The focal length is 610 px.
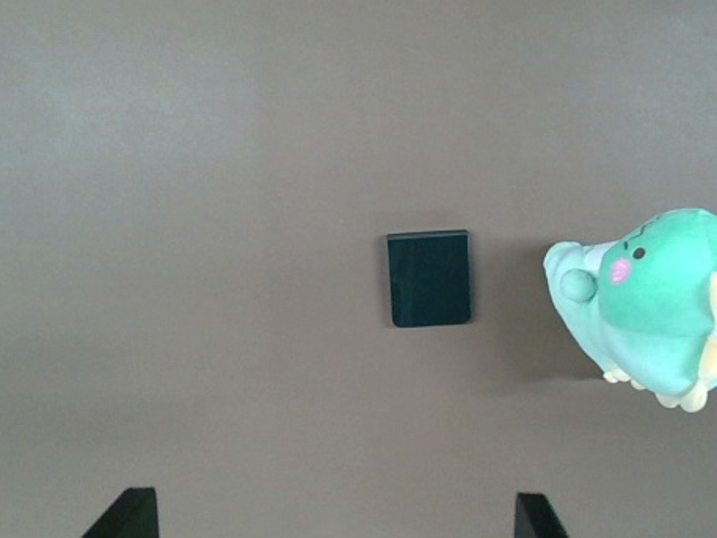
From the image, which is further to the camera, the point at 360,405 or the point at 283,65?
the point at 360,405

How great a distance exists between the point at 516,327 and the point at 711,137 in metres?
0.237

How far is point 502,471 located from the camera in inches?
22.61

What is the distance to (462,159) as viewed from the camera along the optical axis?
0.536m

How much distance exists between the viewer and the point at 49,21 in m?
0.539

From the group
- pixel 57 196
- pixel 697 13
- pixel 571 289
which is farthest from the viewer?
pixel 57 196

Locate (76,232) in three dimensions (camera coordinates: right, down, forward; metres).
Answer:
(-0.258, -0.033, 0.564)

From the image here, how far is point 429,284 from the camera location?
546 millimetres

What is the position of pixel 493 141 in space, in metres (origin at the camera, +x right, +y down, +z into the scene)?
(0.119, -0.111, 0.532)

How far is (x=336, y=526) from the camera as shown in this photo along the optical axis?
1.944 feet

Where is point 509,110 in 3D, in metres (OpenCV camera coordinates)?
(0.131, -0.138, 0.527)

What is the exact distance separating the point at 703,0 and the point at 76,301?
61.6 cm

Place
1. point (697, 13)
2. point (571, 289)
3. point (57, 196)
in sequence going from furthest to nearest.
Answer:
1. point (57, 196)
2. point (697, 13)
3. point (571, 289)

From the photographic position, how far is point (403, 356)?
56.4cm

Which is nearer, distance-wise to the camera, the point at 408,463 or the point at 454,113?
the point at 454,113

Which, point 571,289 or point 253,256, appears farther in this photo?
point 253,256

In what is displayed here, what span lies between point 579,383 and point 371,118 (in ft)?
1.017

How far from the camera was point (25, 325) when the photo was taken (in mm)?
579

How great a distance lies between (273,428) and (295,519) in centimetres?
9.7

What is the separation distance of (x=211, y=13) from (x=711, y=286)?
44.6 centimetres

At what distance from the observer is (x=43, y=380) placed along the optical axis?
1.923 feet

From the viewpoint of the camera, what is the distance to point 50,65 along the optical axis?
1.787ft

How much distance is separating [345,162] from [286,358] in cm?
18.9
